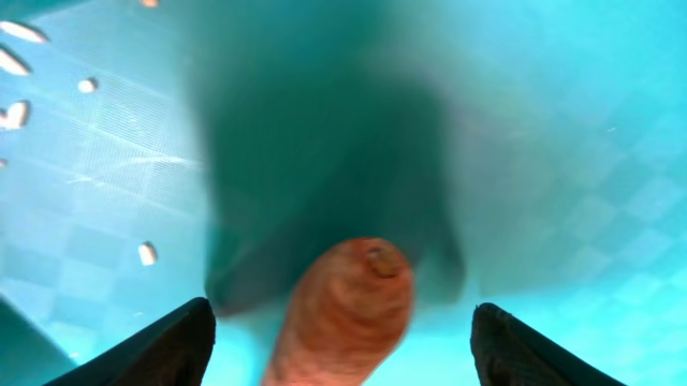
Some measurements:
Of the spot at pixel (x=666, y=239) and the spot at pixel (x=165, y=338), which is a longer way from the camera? the spot at pixel (x=666, y=239)
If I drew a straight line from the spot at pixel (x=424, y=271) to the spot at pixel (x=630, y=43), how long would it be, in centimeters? 7.4 cm
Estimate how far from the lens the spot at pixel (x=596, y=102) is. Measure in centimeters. 8.3 cm
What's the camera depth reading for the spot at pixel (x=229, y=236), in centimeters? 9.0 cm
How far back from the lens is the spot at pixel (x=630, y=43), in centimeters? 7.7 cm
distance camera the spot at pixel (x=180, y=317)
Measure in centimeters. 7.9 cm
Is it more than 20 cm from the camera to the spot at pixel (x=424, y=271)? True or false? false
